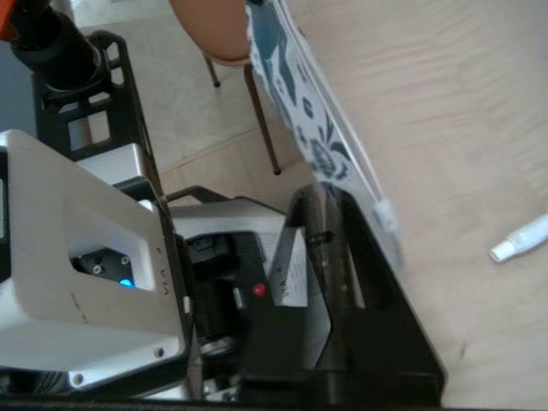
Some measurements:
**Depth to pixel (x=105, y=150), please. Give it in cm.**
52.6

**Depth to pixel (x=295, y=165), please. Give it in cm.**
115.0

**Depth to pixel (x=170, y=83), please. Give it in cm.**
142.4

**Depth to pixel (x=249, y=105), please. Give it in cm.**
128.6

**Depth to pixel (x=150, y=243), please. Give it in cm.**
44.3

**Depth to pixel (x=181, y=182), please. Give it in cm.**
125.4

